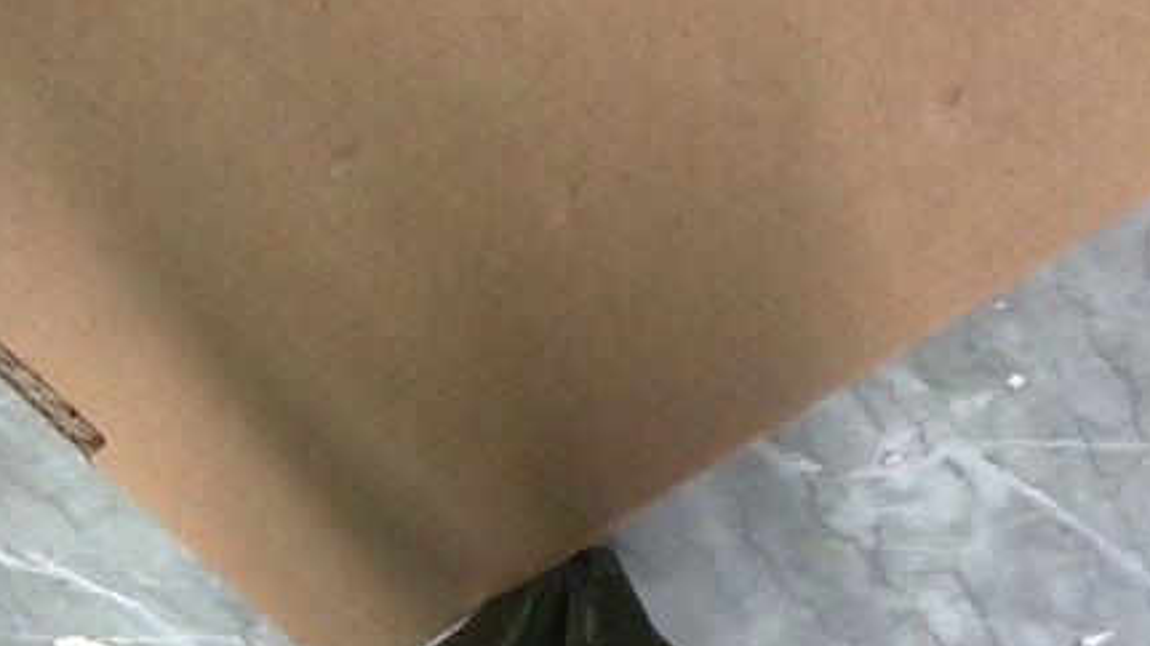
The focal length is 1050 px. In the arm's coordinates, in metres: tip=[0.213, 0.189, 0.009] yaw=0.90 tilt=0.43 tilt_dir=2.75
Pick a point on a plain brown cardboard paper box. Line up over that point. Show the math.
Plain brown cardboard paper box: pixel (436, 169)
Where the gripper would land: (586, 550)
Gap right in the picture: about -0.011 m
Gap up in the picture: about 0.059 m
Picture right, in the arm's axes = (cos(yaw), sin(yaw)) = (cos(0.90), sin(0.90)) = (0.622, 0.783)
Picture up, in the arm's axes = (-sin(yaw), cos(yaw)) = (-0.783, 0.622)
Move = gap right * picture right + gap up * picture up = -0.011 * (0.622, 0.783) + 0.059 * (-0.783, 0.622) = (-0.053, 0.028) m
Target = tip + move = (0.213, 0.189) + (-0.053, 0.028) = (0.160, 0.217) m
Length of the move = sqrt((-0.053)^2 + 0.028^2) = 0.060 m
Lined up to begin with (within 0.02 m)? 0.060 >= 0.02, so no
